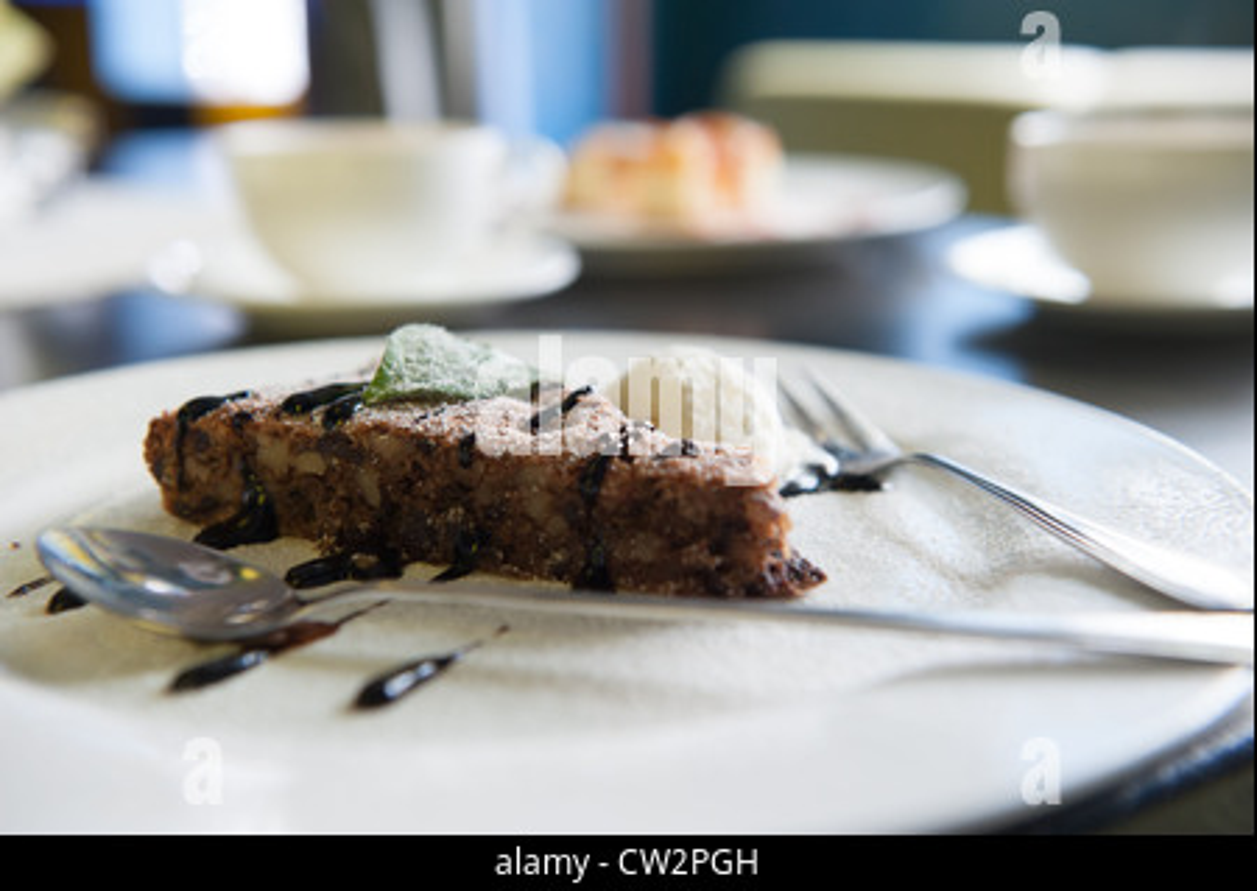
A ruler laid along the white plate @ (361, 308) would read about 126 mm.
Looking at the slice of cake @ (476, 481) and the white plate @ (361, 308), the camera sits closer to the slice of cake.
The 3D distance between the slice of cake @ (476, 481) and the vanilla ice cream scoop @ (710, 403) comes to 70 mm.
In real life, the slice of cake @ (476, 481) is about 132 mm long.
